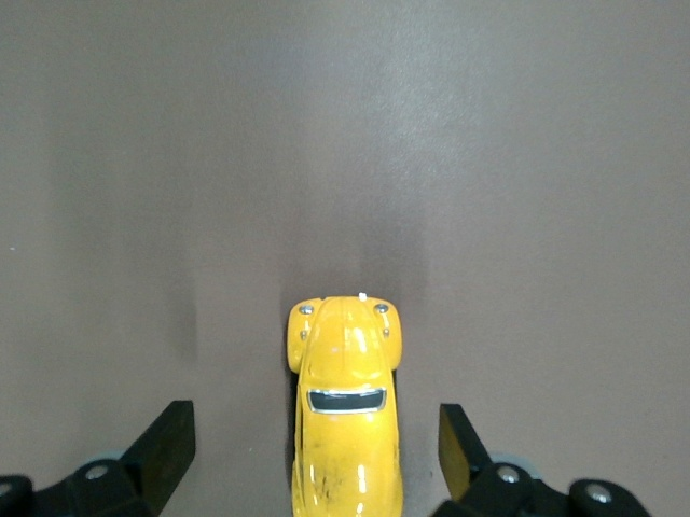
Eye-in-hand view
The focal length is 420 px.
Question: How far into the scene is the car near x=345, y=420, counting from the camera? Measure in centimeters. Return JSON.
Answer: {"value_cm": 14.9}

Question: If you measured straight from the spot at pixel x=313, y=257 to the car near x=345, y=420 with a ruler, what would you get? Measure in centimeters. Return JSON.
Answer: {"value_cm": 6.9}

Question: What depth does the camera see the spot at pixel x=188, y=353 at? Measure in centimeters. Return JSON.
Answer: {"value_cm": 17.8}

Question: What's the range from the camera to the spot at pixel x=252, y=122? Measure in centimeters. Return JSON.
Answer: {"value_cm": 18.0}

Question: Depth reading at the spot at pixel x=126, y=222? Measure in centimeters. Return JSON.
Answer: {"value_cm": 17.6}

Question: Checking: how far is the spot at pixel x=652, y=126 from my camera right now? Measure in centimeters. Return JSON.
Answer: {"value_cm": 19.6}

Question: what is distance between the spot at pixel x=252, y=122 and the spot at pixel x=652, y=126
Measure in centimeters. Return JSON.
Answer: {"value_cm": 18.6}

